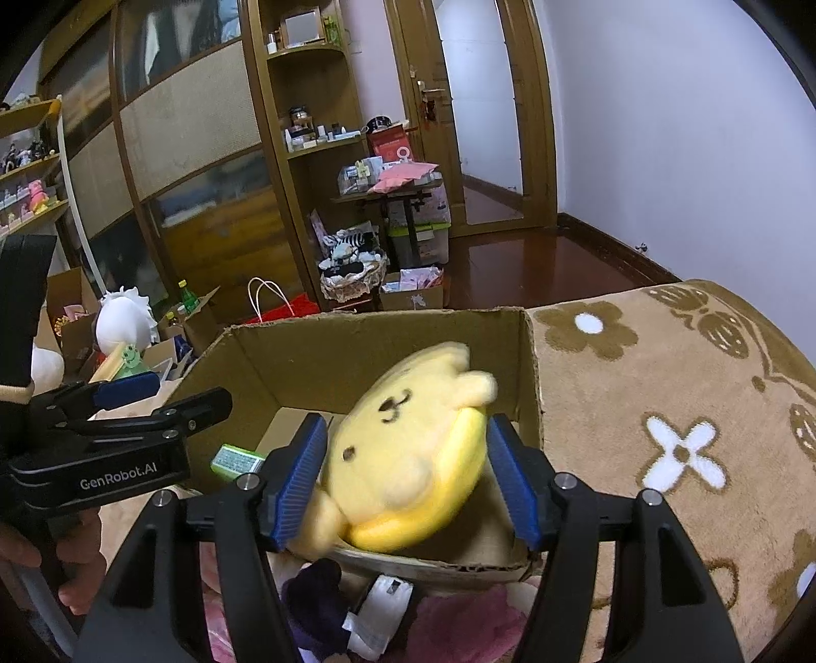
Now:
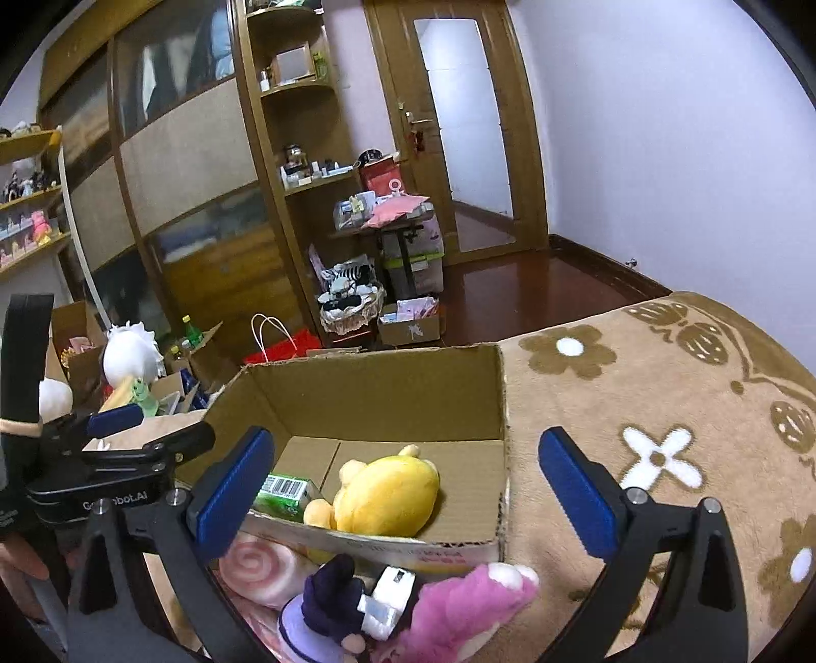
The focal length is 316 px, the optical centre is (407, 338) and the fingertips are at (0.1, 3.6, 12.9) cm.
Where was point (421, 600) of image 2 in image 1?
[419, 619]
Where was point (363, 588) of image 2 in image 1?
[350, 605]
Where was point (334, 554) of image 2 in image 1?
[318, 557]
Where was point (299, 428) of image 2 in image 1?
[288, 398]
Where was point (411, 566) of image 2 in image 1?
[410, 577]
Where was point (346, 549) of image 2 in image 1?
[331, 556]
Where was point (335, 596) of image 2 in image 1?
[315, 609]
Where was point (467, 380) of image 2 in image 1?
[486, 349]
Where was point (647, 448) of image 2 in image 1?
[671, 441]
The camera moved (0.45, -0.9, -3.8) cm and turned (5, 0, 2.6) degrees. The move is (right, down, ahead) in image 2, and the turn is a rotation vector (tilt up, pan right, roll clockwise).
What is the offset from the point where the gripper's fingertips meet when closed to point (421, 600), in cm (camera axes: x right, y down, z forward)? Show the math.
Match in image 1: (419, 619)
Lens distortion: too large to triangulate
Depth by eye ~ 11.9 cm
Right of the camera ~ 0.7 cm
Down from the camera ~ 13.3 cm
From the fingertips = (right, down, depth) - fingertips = (0.7, 13.3, 11.9) - (0.1, 3.6, 12.9) = (0.6, 9.7, -1.0) cm
Is that point where the fingertips would close? no
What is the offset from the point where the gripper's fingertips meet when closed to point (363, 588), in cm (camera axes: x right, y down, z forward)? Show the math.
Match in image 1: (350, 605)
Lens distortion: too large to triangulate
Depth by eye ~ 12.4 cm
Right of the camera ~ -2.3 cm
Down from the camera ~ 12.9 cm
From the fingertips = (right, down, depth) - fingertips = (-2.3, 12.9, 12.4) - (0.1, 3.6, 12.9) = (-2.4, 9.3, -0.5) cm
Is that point where the fingertips would close? no
